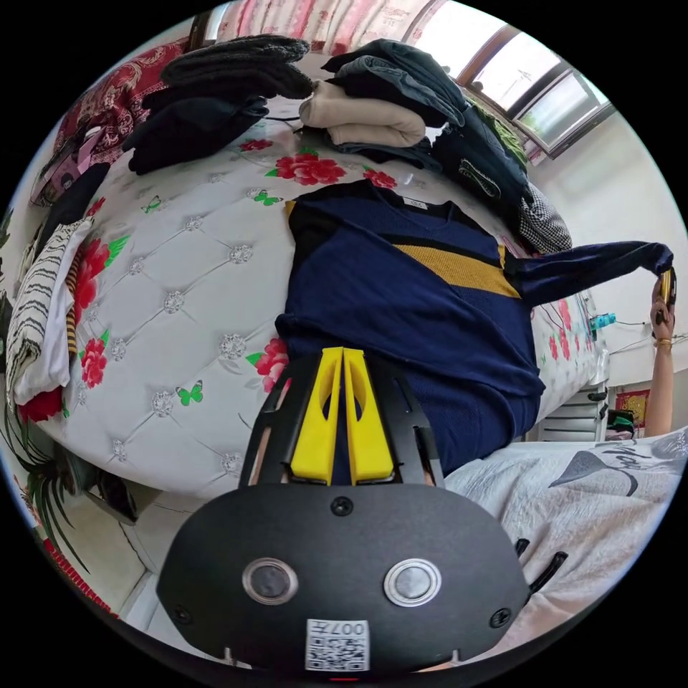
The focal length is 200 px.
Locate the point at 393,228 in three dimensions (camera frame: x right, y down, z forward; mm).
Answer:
(86, -222, 328)

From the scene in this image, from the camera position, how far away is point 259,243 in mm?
266

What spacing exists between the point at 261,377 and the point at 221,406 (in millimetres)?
64

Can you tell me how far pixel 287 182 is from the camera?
0.305 metres

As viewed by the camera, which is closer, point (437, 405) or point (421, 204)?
point (437, 405)

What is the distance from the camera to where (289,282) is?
0.263 m

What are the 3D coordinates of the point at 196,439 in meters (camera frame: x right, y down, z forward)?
(-0.184, 0.110, 0.191)

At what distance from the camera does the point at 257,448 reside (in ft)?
0.216

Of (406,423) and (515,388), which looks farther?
(515,388)

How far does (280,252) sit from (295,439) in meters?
0.281

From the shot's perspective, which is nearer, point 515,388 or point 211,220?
point 211,220

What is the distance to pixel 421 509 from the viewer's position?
0.145 ft

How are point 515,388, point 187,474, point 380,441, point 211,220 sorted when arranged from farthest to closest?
point 515,388 → point 211,220 → point 187,474 → point 380,441

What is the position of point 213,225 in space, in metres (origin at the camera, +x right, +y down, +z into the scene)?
(-0.218, -0.204, 0.252)

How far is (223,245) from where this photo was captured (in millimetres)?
251

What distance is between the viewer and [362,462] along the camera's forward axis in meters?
0.063

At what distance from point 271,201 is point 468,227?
0.459 m

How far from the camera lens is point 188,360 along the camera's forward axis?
21.2cm

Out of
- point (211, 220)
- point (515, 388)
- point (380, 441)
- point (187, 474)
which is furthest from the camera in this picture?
point (515, 388)

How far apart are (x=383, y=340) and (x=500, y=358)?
264 mm

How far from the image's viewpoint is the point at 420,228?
1.146ft

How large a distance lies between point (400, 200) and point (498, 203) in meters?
0.407

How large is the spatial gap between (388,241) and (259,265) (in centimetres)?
21.0
